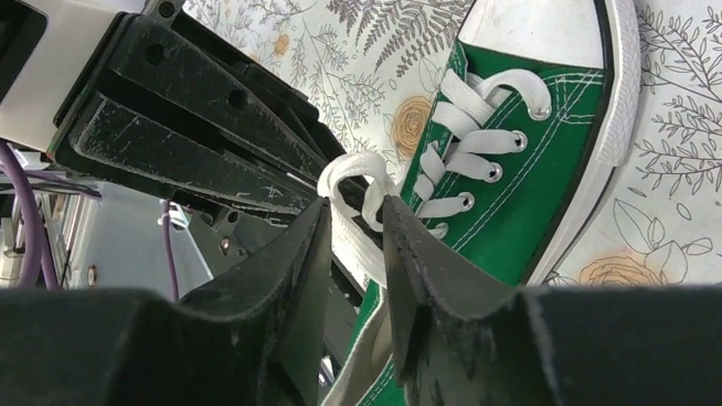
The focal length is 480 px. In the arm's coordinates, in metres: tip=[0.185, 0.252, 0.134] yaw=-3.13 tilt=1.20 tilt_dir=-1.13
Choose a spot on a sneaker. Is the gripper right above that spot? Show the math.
Sneaker: at (524, 141)
Spot straight below the gripper: (512, 206)
Error right in the picture ≈ 0.009 m
Error up in the picture ≈ 0.028 m
Picture right, in the arm's axes = (cos(yaw), sin(yaw)) = (cos(-3.13), sin(-3.13)) = (-1.000, -0.012)
Picture up, in the arm's axes = (-sin(yaw), cos(yaw)) = (0.012, -1.000)
Move = error right × picture right + error up × picture up = 0.009 × (-1.000, -0.012) + 0.028 × (0.012, -1.000) = (-0.009, -0.028) m
Goal = tip + move = (0.185, 0.252) + (-0.009, -0.028) = (0.176, 0.224) m
Length of the move = √((-0.009)² + (-0.028)²) = 0.029 m
Lined up (within 0.02 m)? 0.029 ≥ 0.02, so no
